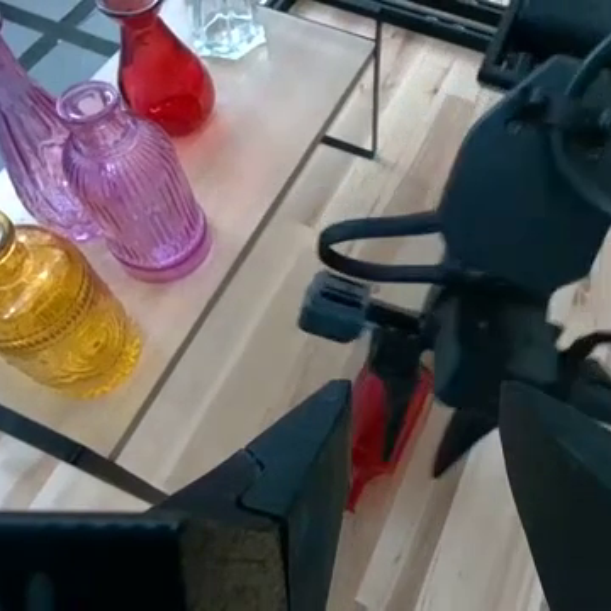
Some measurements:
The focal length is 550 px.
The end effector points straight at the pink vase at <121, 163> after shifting 15.5 centimeters to the left and 2.9 centimeters up.
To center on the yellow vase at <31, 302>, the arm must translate left.
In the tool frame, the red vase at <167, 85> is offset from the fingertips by 16.7 centimeters to the left, 7.3 centimeters up and 32.9 centimeters forward.
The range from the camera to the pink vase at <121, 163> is 30.0 centimeters.
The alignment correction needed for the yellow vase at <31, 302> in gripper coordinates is 17.3 centimeters to the left and 2.7 centimeters down.
